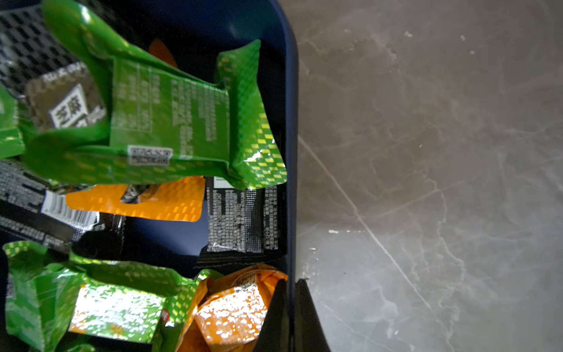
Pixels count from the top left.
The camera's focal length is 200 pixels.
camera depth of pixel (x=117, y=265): 11 cm
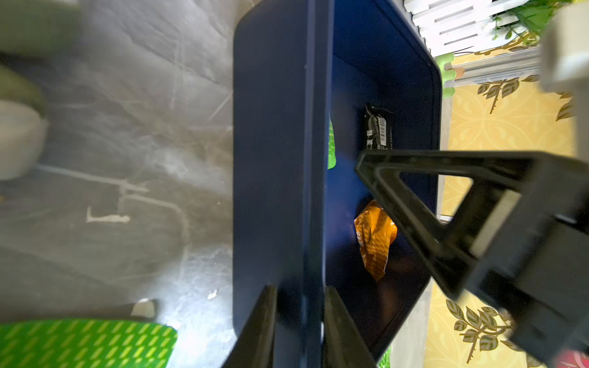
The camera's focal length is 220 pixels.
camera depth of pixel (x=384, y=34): 14 cm
